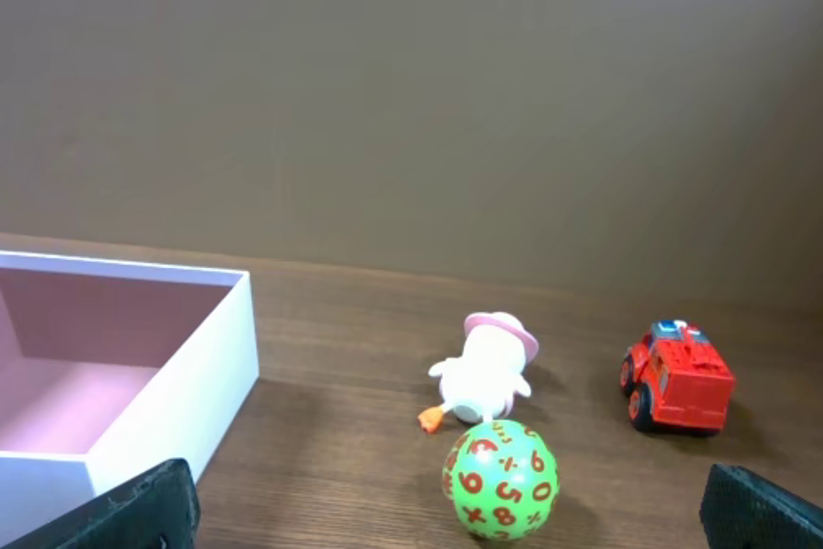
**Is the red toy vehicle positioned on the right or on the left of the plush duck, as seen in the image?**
Right.

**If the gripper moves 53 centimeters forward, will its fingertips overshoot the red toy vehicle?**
Yes.

